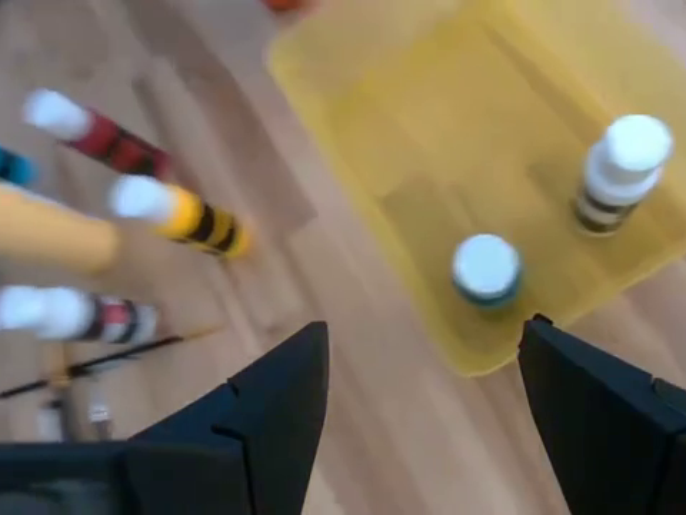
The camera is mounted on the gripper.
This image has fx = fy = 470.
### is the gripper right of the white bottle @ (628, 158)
no

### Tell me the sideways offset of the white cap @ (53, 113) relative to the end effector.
Probably 23.4 cm to the left.

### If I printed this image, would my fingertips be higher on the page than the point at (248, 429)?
Yes.

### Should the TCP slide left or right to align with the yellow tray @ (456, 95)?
Confirmed: right.

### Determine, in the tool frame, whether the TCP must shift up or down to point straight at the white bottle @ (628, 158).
For pointing at the white bottle @ (628, 158), the required vertical shift in the gripper frame is up.

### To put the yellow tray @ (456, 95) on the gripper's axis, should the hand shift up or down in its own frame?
To aim directly at the yellow tray @ (456, 95), the end effector must shift, in its own frame, up.

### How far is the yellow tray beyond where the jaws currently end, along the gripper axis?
Approx. 26.7 cm.

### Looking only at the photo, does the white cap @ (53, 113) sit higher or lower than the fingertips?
The white cap @ (53, 113) is higher in the photo.

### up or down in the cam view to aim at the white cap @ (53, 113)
Shift up, then it points at the white cap @ (53, 113).

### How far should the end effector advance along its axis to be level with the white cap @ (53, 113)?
Roughly 22.3 cm ahead of the tips.

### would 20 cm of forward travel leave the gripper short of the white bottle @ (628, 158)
no

